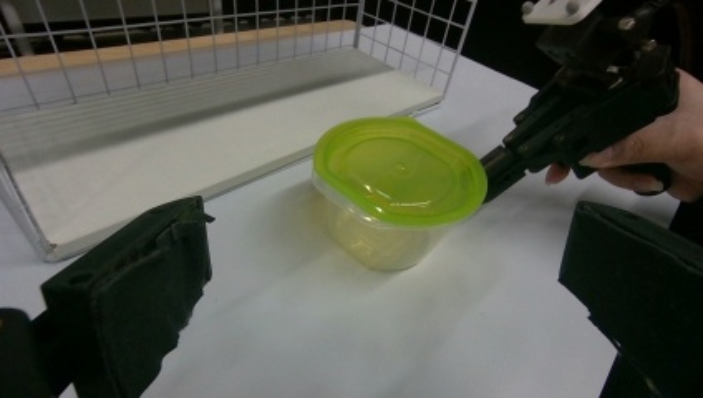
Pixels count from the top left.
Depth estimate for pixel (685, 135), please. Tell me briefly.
23.0 centimetres.
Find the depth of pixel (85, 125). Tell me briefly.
Roughly 27.6 centimetres.
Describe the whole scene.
A clear plastic container with a bright green lid sits on a white surface, in front of a white wire basket or rack. Dark gripper jaws show at the left and right edges. At the upper right, a hand holds a black mechanical device that reaches toward the container.
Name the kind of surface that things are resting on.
A plain white tabletop
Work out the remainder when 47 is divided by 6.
5
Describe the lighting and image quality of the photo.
The lighting is rather dim and the image is slightly soft and grainy.
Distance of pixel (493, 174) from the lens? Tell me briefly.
Estimated at 24.9 centimetres.
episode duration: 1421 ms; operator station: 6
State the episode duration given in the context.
1421 ms
